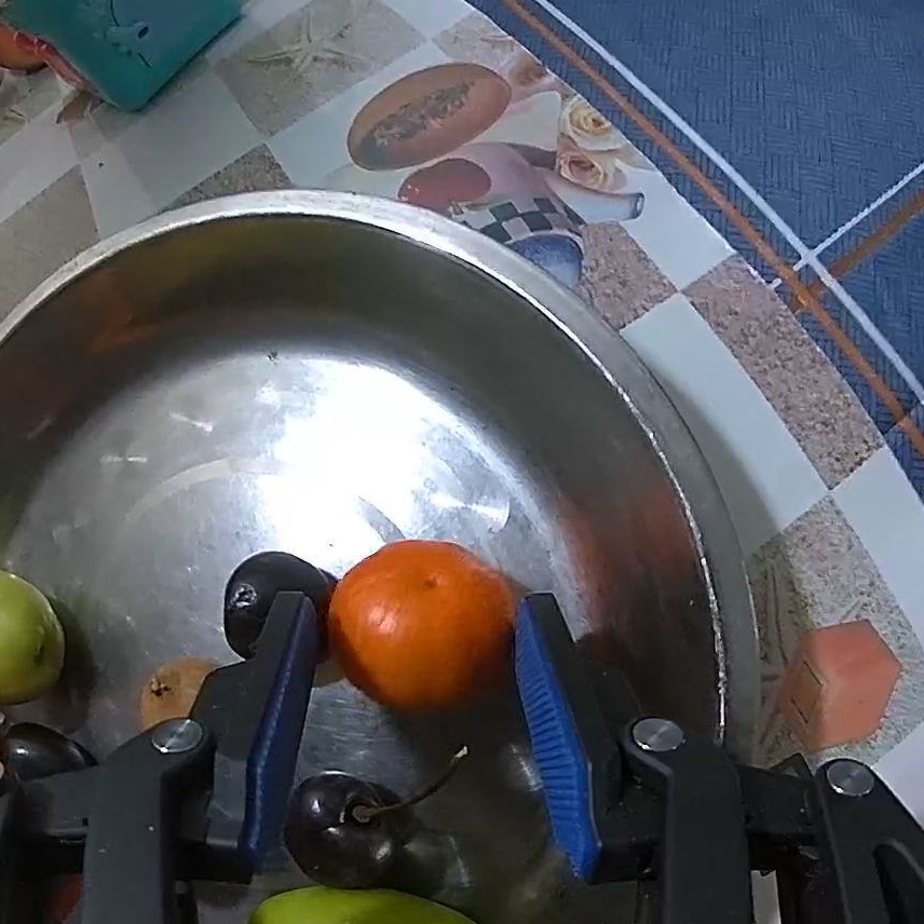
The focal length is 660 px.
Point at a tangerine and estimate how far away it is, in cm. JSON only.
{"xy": [421, 623], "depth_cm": 11.5}
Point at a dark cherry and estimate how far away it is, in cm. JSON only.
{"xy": [241, 617], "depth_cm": 13.8}
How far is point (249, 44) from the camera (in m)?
0.224
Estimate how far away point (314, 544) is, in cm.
16.3
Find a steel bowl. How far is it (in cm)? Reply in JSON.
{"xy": [313, 375], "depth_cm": 17.3}
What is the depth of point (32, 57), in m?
0.258
